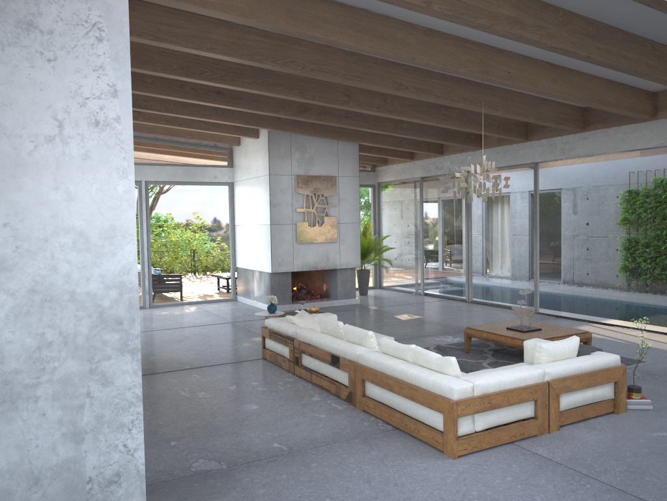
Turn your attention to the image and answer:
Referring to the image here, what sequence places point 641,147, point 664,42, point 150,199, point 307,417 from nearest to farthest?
1. point 307,417
2. point 664,42
3. point 641,147
4. point 150,199

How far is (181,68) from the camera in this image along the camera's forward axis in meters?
7.41

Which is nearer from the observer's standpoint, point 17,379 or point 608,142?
point 17,379

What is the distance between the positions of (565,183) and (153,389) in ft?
40.0

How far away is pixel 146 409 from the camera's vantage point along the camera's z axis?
5442mm

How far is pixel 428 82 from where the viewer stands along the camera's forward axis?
7841mm

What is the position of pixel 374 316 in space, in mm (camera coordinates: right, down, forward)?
(743, 1207, 10546)

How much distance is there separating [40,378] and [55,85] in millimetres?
1051

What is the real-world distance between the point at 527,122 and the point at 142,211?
7.84 metres

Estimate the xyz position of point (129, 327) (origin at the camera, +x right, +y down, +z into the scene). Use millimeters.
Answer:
(-782, 293, 2213)

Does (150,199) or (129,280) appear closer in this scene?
(129,280)

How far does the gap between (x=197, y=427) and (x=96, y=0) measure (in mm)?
3734

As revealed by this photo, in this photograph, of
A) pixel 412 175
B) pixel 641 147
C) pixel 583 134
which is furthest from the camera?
pixel 412 175

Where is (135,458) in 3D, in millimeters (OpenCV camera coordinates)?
(-769, 807, 2240)

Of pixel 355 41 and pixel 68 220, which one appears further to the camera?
pixel 355 41

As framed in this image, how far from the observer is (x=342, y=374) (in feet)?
18.5

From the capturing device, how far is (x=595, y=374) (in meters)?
4.89

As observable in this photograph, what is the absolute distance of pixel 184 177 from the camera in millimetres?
12497

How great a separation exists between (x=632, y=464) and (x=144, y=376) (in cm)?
502

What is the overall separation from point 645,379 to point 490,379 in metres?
2.78

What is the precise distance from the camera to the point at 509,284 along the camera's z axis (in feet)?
36.6

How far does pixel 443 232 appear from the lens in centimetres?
1283

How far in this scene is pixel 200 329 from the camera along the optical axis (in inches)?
379
